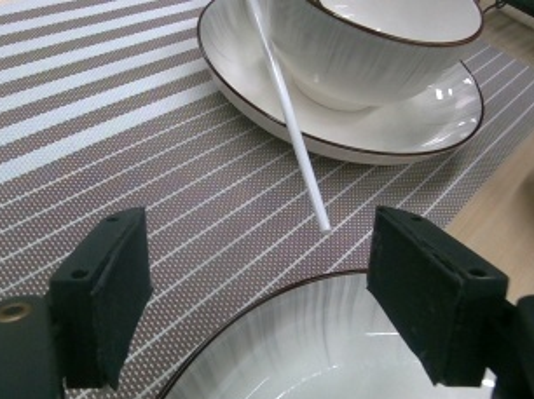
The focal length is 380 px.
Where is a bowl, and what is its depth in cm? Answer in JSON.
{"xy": [363, 49], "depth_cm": 17.4}
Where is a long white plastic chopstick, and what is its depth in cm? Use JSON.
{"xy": [321, 222], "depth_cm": 14.7}
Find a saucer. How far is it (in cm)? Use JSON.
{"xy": [402, 133], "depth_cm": 23.5}
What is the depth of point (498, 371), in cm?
6.6
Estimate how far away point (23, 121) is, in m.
0.199
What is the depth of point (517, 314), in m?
0.064
